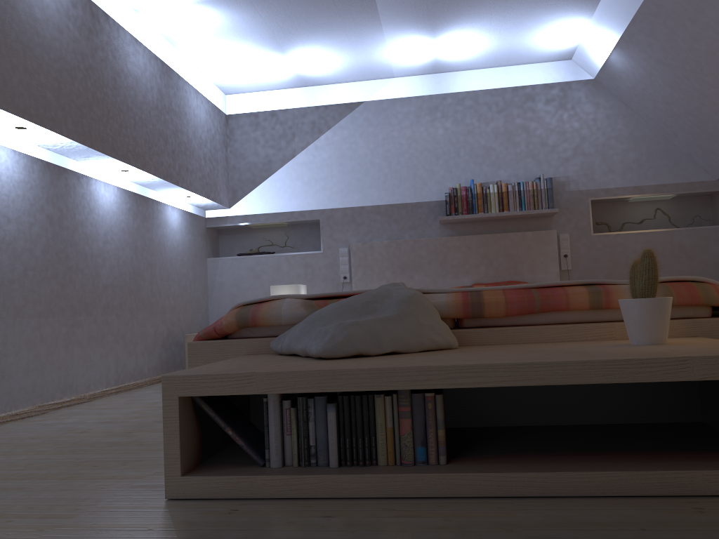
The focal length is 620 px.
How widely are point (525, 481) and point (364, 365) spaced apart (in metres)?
0.46

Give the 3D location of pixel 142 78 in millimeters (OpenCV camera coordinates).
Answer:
(-1376, -1211, 3943)

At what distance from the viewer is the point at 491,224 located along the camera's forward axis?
5.08 metres

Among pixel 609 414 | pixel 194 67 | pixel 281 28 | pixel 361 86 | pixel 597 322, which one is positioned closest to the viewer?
pixel 609 414

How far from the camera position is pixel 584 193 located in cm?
499

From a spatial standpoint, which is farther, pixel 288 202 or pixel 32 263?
pixel 288 202

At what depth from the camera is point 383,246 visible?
5.09 m

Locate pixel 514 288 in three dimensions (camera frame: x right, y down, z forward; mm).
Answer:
(567, 71, 2281)

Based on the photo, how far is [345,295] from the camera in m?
2.41

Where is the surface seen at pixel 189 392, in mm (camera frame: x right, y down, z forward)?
(-422, 305, 1542)

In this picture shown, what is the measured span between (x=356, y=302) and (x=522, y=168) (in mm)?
3444

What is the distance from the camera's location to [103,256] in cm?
379

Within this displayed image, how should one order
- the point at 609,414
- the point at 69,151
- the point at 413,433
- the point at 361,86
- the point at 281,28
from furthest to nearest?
the point at 361,86
the point at 281,28
the point at 69,151
the point at 609,414
the point at 413,433

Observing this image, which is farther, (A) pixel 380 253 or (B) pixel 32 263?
(A) pixel 380 253

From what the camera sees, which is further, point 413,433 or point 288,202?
point 288,202

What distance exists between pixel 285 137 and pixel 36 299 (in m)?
2.76

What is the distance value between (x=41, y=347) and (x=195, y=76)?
253 centimetres

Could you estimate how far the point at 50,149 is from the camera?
3.30 m

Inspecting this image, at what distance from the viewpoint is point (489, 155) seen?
5112mm

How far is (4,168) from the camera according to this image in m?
2.98

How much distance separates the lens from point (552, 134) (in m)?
5.05

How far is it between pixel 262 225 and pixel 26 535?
424cm

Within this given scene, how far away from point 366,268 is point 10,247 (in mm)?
2733
